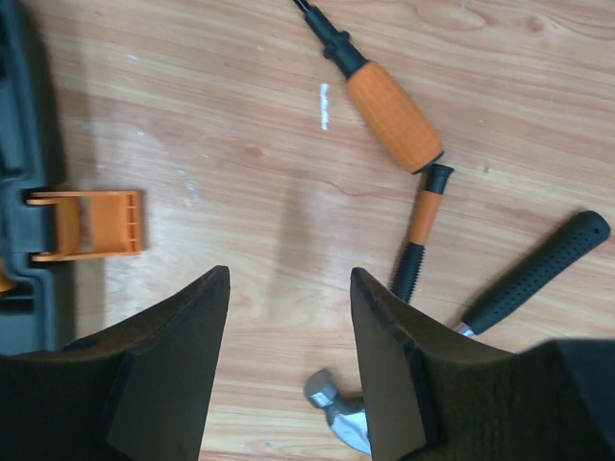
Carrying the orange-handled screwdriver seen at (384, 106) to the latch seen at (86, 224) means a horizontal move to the left in the frame.
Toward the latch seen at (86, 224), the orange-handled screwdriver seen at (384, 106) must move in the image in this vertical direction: down.
